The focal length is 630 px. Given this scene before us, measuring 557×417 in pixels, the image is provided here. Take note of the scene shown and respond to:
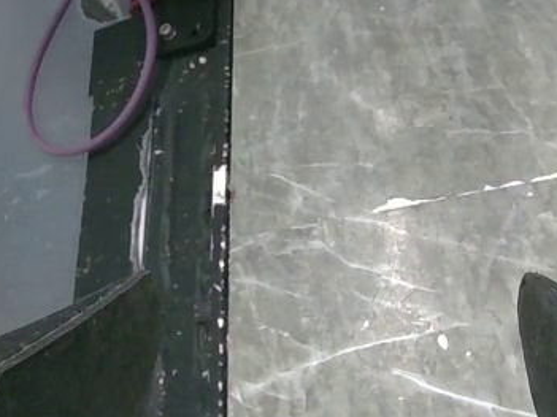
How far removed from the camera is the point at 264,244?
15.90 inches

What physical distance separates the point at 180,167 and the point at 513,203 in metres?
0.233

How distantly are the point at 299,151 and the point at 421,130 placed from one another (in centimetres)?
8.3

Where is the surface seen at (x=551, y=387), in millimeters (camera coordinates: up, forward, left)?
(-35, 116, -53)

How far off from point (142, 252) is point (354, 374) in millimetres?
175

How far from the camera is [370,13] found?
0.432 m

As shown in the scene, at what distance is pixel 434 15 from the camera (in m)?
0.408

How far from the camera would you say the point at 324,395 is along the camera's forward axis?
35.2cm

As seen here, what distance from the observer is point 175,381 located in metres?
0.396

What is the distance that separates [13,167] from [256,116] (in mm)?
216

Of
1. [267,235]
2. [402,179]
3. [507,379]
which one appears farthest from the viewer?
[267,235]

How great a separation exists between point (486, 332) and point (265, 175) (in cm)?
17.8

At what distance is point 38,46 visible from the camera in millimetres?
563

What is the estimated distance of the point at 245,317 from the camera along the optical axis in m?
0.391

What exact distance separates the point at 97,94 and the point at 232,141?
138 mm

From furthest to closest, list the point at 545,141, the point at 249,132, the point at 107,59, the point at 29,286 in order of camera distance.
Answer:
1. the point at 107,59
2. the point at 29,286
3. the point at 249,132
4. the point at 545,141

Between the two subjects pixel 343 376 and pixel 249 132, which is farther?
pixel 249 132

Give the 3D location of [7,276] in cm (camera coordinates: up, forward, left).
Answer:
(-5.1, 48.9, 19.9)

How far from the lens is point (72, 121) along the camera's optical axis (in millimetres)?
517

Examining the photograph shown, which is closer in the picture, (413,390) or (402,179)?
(413,390)

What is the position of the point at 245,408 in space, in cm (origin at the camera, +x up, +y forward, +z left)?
(-11.8, 37.1, 1.9)

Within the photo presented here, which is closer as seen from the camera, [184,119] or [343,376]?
[343,376]

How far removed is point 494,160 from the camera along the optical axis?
0.355 meters
